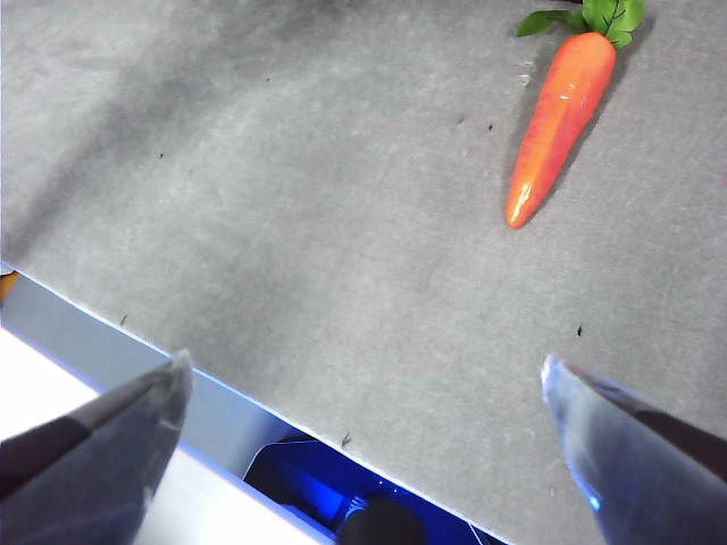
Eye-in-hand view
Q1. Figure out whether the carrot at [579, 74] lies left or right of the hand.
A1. right

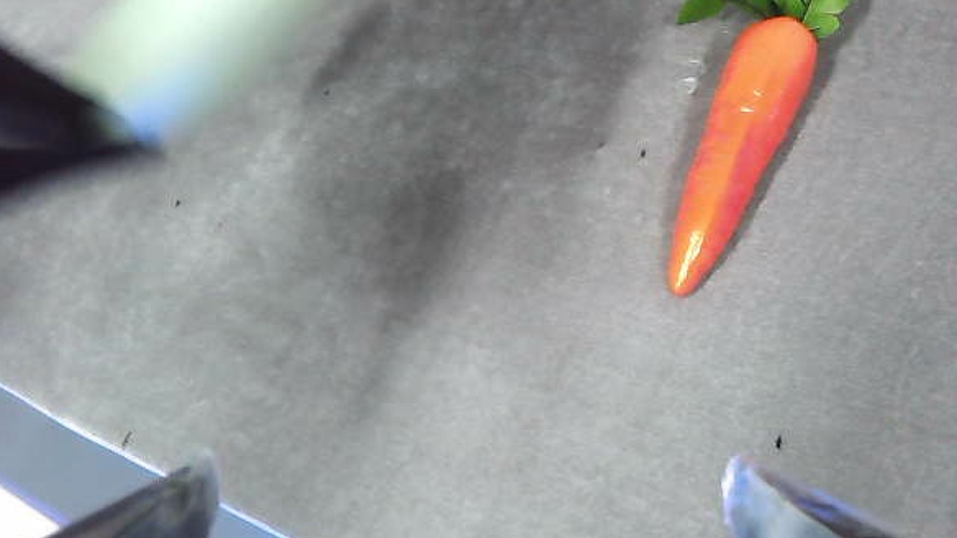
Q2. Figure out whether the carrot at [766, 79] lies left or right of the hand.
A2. right

